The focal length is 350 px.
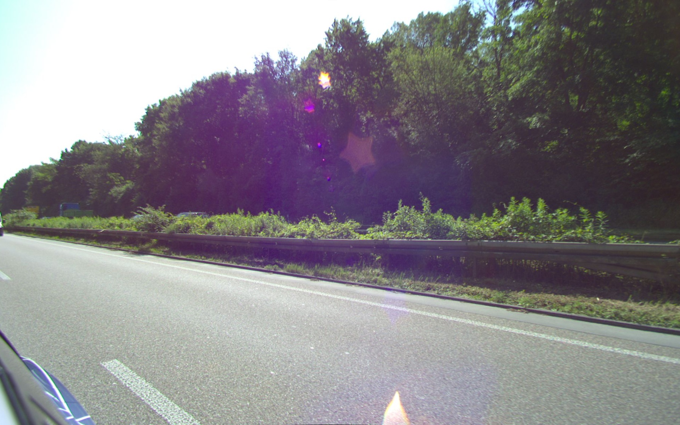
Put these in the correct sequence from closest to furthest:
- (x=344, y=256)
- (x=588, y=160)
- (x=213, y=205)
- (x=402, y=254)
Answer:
(x=402, y=254) → (x=344, y=256) → (x=588, y=160) → (x=213, y=205)

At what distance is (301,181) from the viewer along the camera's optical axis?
33440 millimetres

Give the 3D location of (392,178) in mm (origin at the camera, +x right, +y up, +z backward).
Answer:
(4497, 2500, -27631)

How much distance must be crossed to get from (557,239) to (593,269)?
0.82 metres

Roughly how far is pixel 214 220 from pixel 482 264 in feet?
34.4

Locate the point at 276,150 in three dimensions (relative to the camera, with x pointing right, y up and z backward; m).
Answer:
(-5.63, 5.75, -34.29)

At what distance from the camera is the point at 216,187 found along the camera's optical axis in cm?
4703

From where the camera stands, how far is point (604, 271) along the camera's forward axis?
6202 mm

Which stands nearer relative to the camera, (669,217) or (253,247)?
(253,247)

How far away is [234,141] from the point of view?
144 feet

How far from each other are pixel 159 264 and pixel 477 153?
18.0m

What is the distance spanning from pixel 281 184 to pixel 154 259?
75.6 ft

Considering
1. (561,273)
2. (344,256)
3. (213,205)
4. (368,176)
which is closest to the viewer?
(561,273)

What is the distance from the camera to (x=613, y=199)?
1863 centimetres

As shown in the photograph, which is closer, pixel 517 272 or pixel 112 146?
pixel 517 272

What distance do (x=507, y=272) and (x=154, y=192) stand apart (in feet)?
189

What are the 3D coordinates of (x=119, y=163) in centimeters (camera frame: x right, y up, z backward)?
(-4777, 1036, -7841)

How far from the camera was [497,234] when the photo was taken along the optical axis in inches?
270

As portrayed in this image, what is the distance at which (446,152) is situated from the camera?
999 inches

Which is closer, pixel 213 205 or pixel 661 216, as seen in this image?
pixel 661 216

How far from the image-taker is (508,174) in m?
23.0

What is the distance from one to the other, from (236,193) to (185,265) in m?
31.5

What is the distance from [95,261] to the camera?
488 inches
